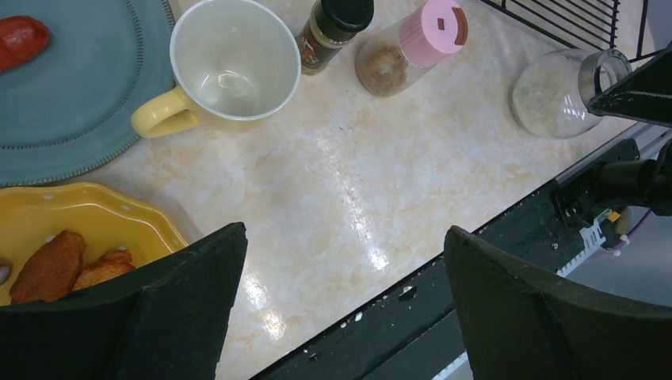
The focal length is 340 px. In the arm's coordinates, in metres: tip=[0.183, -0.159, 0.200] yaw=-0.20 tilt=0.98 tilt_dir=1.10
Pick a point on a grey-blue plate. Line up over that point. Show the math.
Grey-blue plate: pixel (71, 103)
Going straight down, the gripper lands at: (268, 220)
Gap right in the image ≈ -0.156 m
Gap up in the image ≈ 0.093 m
Image right, in the arm's axes = (cos(yaw), sin(yaw)) = (cos(-0.20), sin(-0.20)) = (0.980, -0.199)
Image up, in the arm's axes = (-sin(yaw), cos(yaw)) = (0.199, 0.980)
Move = gap right × image right + gap up × image up = -0.156 × (0.980, -0.199) + 0.093 × (0.199, 0.980) = (-0.134, 0.122) m
Target = tip + move = (0.183, -0.159) + (-0.134, 0.122) = (0.049, -0.037) m
Distance to move = √((-0.134)² + 0.122²) = 0.181 m
Already lined up (within 0.02 m)? 0.181 ≥ 0.02, so no
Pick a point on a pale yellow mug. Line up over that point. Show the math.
Pale yellow mug: pixel (230, 59)
Going straight down, the gripper lands at: (268, 220)
Gap right in the image ≈ -0.039 m
Gap up in the image ≈ 0.138 m
Image right, in the arm's axes = (cos(yaw), sin(yaw)) = (cos(-0.20), sin(-0.20)) = (0.980, -0.199)
Image up, in the arm's axes = (-sin(yaw), cos(yaw)) = (0.199, 0.980)
Move = gap right × image right + gap up × image up = -0.039 × (0.980, -0.199) + 0.138 × (0.199, 0.980) = (-0.011, 0.143) m
Target = tip + move = (0.183, -0.159) + (-0.011, 0.143) = (0.172, -0.016) m
Distance to move = √((-0.011)² + 0.143²) = 0.143 m
Already lined up (within 0.02 m)? 0.143 ≥ 0.02, so no
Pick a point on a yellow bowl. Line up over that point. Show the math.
Yellow bowl: pixel (87, 222)
Going straight down, the gripper lands at: (268, 220)
Gap right in the image ≈ -0.143 m
Gap up in the image ≈ 0.001 m
Image right, in the arm's axes = (cos(yaw), sin(yaw)) = (cos(-0.20), sin(-0.20)) = (0.980, -0.199)
Image up, in the arm's axes = (-sin(yaw), cos(yaw)) = (0.199, 0.980)
Move = gap right × image right + gap up × image up = -0.143 × (0.980, -0.199) + 0.001 × (0.199, 0.980) = (-0.140, 0.029) m
Target = tip + move = (0.183, -0.159) + (-0.140, 0.029) = (0.043, -0.130) m
Distance to move = √((-0.140)² + 0.029²) = 0.143 m
Already lined up (within 0.02 m)? 0.143 ≥ 0.02, so no
